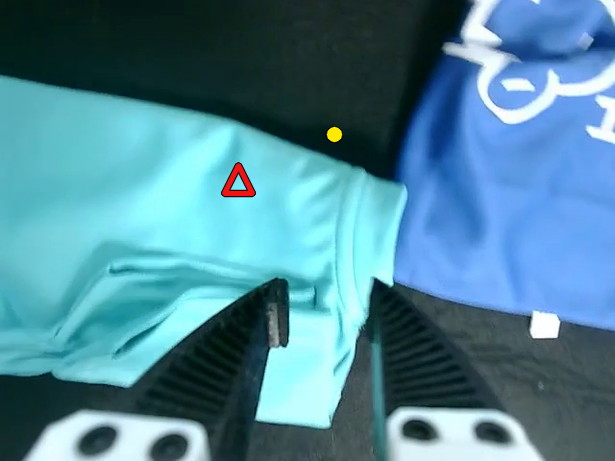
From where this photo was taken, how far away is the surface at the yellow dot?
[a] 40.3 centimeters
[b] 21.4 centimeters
[b]
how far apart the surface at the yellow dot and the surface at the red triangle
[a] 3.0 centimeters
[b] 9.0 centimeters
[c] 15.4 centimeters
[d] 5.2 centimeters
[d]
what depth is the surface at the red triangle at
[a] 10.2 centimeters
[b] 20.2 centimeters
[b]
